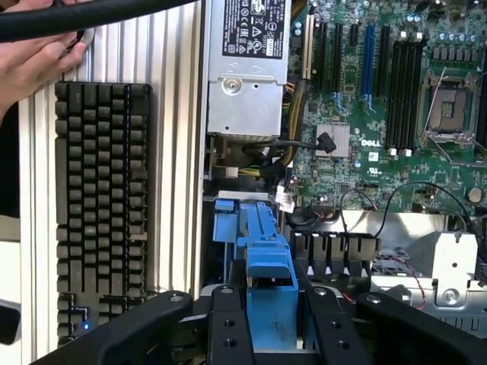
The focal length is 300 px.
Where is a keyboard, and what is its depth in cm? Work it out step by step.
Pixel: (103, 206)
Opposite edges: (56, 213), (147, 213)
Size in pixels = 147 - 56 = 91 px
True size ≈ 12.1 cm
Depth = focal length × true size / size in pixels = 300 × 12.1 / 91 = 39.9 cm
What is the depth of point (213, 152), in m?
0.285
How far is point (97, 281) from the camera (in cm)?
41.1
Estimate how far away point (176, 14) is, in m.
0.407
